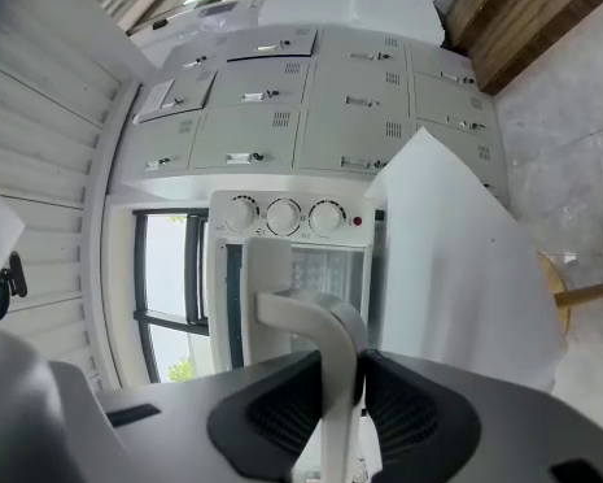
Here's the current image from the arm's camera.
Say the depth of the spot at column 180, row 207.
Approximately 59.4 inches.
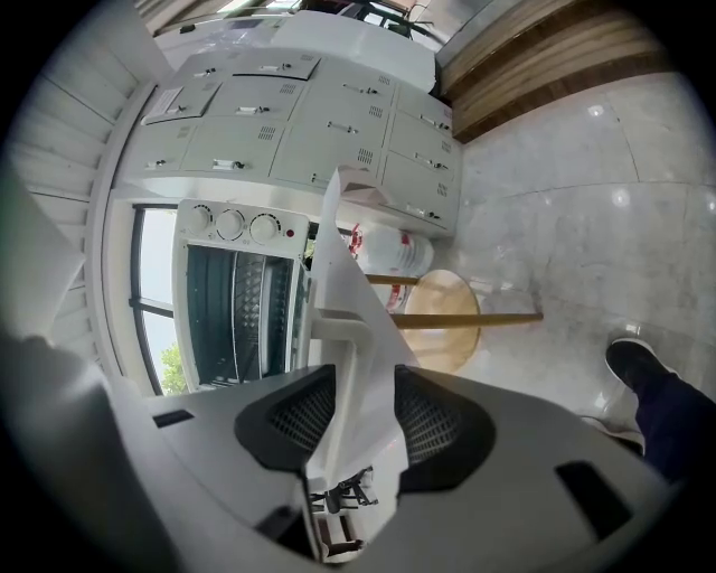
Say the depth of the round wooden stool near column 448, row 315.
Approximately 14.6 inches.
